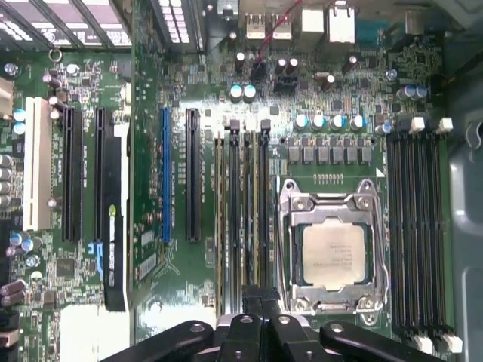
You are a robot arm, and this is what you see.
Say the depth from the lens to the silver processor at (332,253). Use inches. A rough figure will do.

8 in

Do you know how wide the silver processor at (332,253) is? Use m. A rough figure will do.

0.04 m

